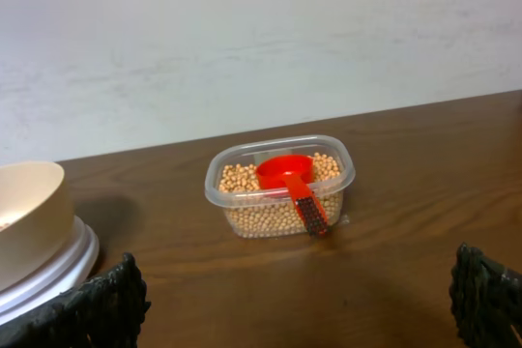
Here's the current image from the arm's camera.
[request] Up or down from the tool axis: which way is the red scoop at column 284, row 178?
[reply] Shift down.
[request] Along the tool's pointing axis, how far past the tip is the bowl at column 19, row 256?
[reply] Approximately 13.9 centimeters.
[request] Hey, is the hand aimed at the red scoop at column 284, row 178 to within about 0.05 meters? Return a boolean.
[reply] False
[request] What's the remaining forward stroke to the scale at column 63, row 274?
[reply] Looks like 16.3 centimeters.
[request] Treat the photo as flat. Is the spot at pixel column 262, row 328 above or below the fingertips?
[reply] The spot at pixel column 262, row 328 appears below the fingertips in the photo.
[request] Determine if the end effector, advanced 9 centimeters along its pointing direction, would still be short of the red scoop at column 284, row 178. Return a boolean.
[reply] True
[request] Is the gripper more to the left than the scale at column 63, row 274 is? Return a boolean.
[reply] False
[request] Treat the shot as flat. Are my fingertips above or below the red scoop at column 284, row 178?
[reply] The fingertips appear below the red scoop at column 284, row 178 in the shot.
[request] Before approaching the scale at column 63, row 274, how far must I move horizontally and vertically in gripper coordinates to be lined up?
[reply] The gripper should go 22.5 centimeters left and 14.7 centimeters down.
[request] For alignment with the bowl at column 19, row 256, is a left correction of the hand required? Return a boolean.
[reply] True
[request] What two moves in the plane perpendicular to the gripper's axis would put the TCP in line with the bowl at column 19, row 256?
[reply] In the gripper's own frame, pointing the fingers straight at the bowl at column 19, row 256 calls for a shift of 23.3 centimeters left and 10.5 centimeters down.
